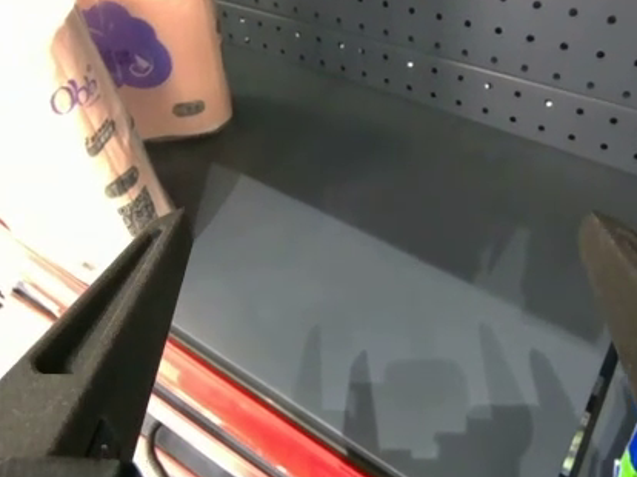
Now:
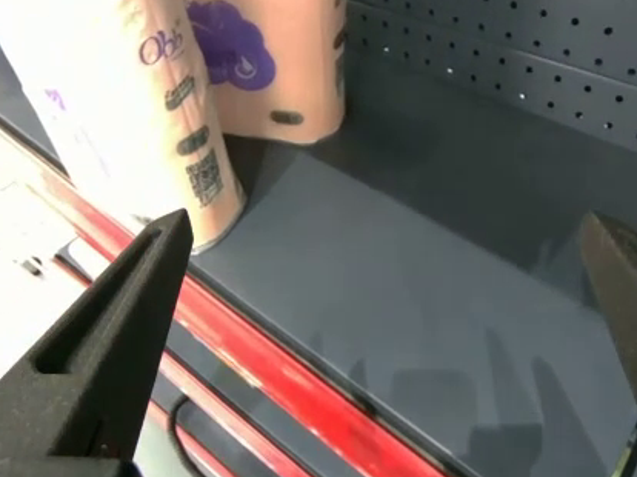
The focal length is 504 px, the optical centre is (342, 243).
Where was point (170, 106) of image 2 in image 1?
[92, 152]
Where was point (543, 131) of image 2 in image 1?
[480, 137]
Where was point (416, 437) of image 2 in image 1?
[368, 460]
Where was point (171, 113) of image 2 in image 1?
[94, 158]
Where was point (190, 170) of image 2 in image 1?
[122, 211]
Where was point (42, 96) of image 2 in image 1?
out of view
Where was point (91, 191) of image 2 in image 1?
[27, 236]
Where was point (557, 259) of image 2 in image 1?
[498, 266]
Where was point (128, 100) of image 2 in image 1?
[46, 151]
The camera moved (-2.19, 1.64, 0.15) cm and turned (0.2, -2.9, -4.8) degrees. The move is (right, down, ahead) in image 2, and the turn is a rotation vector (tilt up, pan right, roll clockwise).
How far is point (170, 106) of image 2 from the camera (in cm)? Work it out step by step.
Same point in image 1: (92, 152)
Lens distortion: small
With the camera's turn undone = (92, 152) rotated by (-0.2, 2.9, 4.8) degrees = (131, 137)
Disparity in x = 131 - 170 = -39 px
Pixels from centre = 131 - 342 = -211 px
Depth = (focal length * move right - pixels from centre * move ahead) / disparity = (504 * (-2.19) - (-211) * 0.15) / (-39) = (-1103.76 - (-31.65)) / (-39) = -1072.11 / (-39) = 27.5 cm
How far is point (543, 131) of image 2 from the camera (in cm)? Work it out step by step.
Same point in image 1: (480, 137)
Lens distortion: small
With the camera's turn undone = (480, 137) rotated by (-0.2, 2.9, 4.8) degrees = (516, 150)
Disparity in x = 516 - 543 = -27 px
Pixels from centre = 516 - 342 = 174 px
Depth = (focal length * move right - pixels from centre * move ahead) / disparity = (504 * (-2.19) - 174 * 0.15) / (-27) = (-1103.76 - 26.1) / (-27) = -1129.86 / (-27) = 41.8 cm
